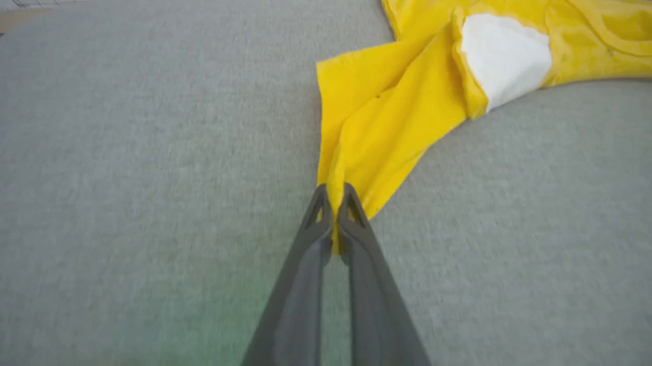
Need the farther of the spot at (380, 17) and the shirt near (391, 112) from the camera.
spot at (380, 17)

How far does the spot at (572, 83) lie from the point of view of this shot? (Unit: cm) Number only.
18.1

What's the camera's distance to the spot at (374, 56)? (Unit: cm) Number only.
15.8

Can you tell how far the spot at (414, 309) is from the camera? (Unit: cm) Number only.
11.1

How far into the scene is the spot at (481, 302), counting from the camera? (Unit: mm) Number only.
112

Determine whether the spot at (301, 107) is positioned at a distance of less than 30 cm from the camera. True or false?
True.

